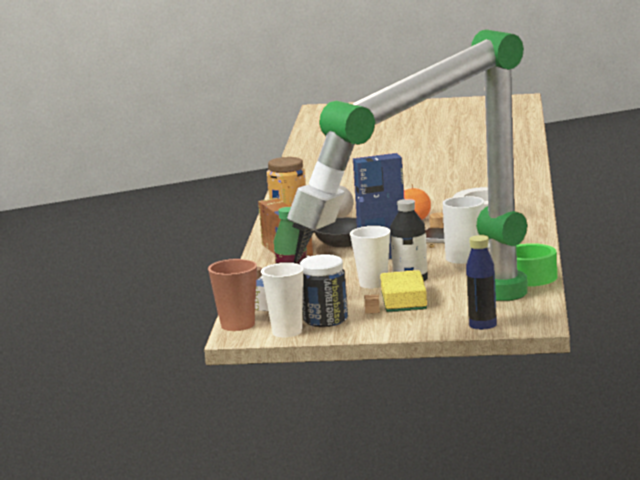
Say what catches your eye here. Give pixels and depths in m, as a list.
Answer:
- cup (235, 292): 3.121 m

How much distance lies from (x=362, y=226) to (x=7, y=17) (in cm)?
305.4

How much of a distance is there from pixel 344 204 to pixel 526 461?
802 mm

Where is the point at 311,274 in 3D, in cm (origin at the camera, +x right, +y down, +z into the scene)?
(-1.4, 5.7, 311.2)

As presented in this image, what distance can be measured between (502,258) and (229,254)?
8.485ft

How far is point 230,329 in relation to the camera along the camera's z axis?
3.15 meters

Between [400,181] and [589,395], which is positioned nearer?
[400,181]

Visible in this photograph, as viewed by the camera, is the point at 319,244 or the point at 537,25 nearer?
the point at 319,244

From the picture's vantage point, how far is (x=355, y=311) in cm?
320.2

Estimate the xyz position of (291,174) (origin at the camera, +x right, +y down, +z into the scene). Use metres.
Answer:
(-0.054, -0.124, 3.610)

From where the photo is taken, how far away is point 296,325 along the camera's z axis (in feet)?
10.18

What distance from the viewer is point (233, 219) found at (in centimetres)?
606.4

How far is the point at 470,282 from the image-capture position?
3059 millimetres

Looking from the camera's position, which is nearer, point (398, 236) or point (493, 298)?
point (493, 298)

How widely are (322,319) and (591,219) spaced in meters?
2.80

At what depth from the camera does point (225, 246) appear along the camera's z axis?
227.97 inches

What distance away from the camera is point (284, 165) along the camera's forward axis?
11.831 ft

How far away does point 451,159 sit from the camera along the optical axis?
4.11 m
